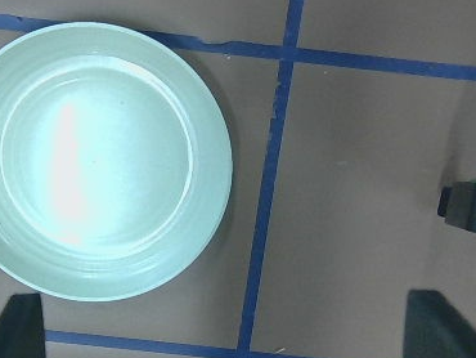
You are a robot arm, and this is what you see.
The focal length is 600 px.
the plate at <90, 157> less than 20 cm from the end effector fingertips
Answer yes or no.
No

